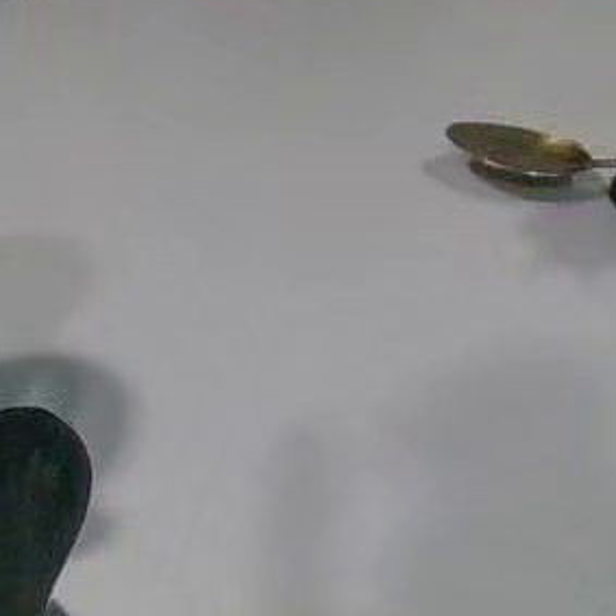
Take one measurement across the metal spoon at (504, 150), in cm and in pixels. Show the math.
Real size ≈ 6.4 cm
Opposite edges: (447, 137), (586, 171)
Apparent size = √((586 - 447)² + (171 - 137)²) = 143 px
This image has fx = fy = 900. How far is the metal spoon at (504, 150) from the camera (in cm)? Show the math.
Depth = focal length × real size / apparent size = 900 × 6.4 / 143 = 40.3 cm
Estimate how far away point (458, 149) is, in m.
0.402
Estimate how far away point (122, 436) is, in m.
0.284
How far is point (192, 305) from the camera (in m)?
0.334
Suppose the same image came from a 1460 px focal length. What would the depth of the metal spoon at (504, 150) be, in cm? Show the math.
Depth = focal length × real size / apparent size = 1460 × 6.4 / 143 = 65.3 cm
